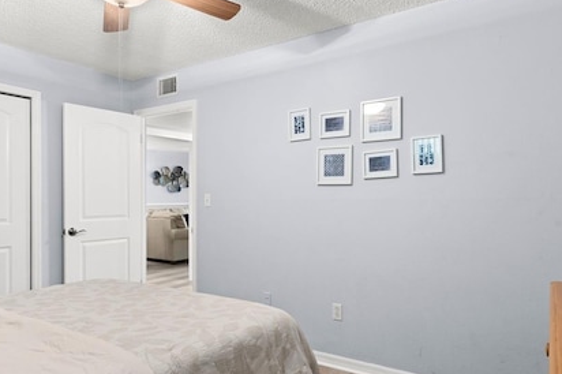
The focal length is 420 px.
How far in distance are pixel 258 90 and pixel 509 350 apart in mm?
2405

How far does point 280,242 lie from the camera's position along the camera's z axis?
3.17m

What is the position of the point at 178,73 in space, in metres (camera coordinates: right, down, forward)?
(-0.93, -1.02, 3.82)

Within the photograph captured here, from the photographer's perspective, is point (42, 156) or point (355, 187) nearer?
point (355, 187)

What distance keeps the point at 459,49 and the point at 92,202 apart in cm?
303

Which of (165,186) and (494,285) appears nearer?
(494,285)

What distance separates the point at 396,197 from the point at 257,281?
1.28 metres

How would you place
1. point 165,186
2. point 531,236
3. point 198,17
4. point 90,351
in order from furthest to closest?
point 165,186, point 198,17, point 531,236, point 90,351

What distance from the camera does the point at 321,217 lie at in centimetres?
298

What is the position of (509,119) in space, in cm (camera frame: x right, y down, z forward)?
(125, -36, 236)

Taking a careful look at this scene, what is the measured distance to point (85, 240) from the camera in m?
3.53

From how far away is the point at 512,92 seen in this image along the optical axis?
2362 mm

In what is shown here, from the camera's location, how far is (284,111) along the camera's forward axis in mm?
3182

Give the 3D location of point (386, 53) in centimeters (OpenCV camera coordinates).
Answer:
(68, -85, 277)

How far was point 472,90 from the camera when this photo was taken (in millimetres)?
2478

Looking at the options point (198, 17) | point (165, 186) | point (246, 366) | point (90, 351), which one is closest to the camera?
point (90, 351)

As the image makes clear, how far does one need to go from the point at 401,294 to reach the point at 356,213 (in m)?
0.59

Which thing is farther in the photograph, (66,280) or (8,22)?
(66,280)

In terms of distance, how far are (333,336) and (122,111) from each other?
292 centimetres

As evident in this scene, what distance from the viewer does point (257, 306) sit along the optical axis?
73.3 inches

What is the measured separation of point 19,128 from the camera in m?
3.28

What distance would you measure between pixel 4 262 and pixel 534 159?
3.64 m

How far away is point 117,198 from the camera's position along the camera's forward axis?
148 inches
